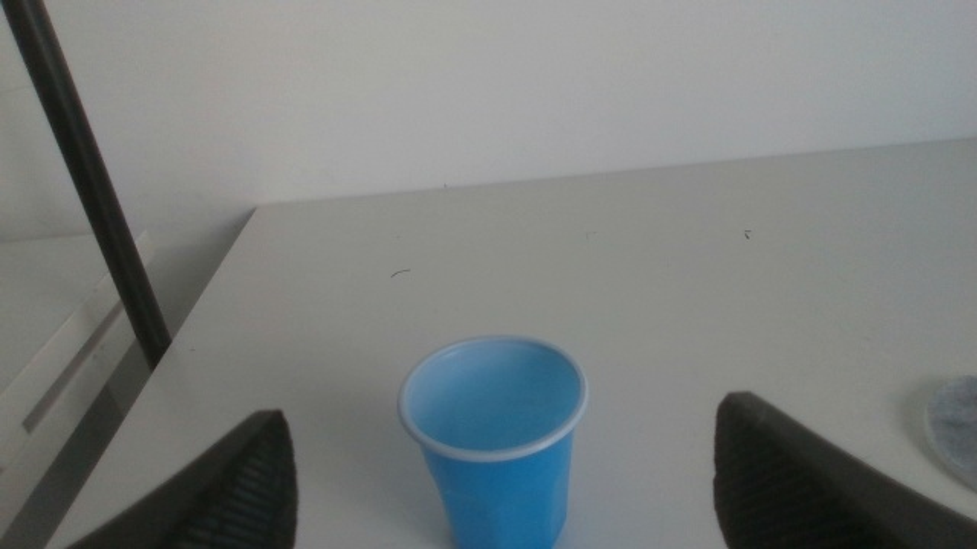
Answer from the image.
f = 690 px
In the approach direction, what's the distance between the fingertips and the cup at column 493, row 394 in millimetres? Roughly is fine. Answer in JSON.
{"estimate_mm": 175}
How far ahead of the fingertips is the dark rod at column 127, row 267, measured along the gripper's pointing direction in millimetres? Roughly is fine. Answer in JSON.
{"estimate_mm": 314}
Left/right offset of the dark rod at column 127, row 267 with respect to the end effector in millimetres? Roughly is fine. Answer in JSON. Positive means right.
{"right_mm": -233}
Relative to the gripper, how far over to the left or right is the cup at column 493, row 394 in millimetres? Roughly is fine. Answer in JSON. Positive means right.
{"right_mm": -1}
